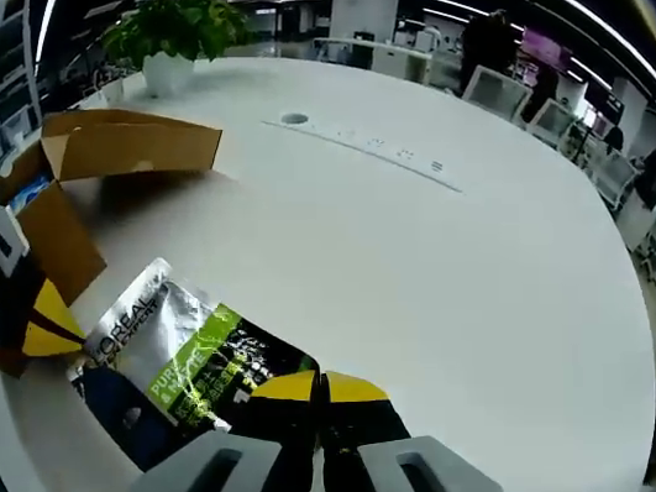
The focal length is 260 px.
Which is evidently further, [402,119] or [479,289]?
[402,119]

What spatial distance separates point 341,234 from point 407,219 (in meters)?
0.064

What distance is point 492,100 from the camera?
4.319 feet

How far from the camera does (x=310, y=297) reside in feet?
0.536

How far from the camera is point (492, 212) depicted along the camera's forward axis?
248 mm

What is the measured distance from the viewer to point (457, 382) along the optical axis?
0.424 feet

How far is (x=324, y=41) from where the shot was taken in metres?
2.841

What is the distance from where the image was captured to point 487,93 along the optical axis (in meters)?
1.282

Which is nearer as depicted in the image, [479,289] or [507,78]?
[479,289]

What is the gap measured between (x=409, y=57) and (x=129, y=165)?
3.037 m

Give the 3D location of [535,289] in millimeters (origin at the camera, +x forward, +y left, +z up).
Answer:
(180, -189, -39)

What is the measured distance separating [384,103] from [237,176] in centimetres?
37.1

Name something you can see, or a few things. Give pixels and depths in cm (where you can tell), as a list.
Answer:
- open cardboard shoe box (95,161)
- round cable port (293,121)
- pouch (190,359): 12.4 cm
- potted plant (185,35)

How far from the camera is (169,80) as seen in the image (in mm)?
469

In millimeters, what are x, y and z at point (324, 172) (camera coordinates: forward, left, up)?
(260, 3, 75)

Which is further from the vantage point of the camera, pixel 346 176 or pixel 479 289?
pixel 346 176

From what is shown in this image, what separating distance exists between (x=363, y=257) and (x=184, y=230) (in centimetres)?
14.5

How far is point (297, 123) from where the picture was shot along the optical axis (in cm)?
34.5
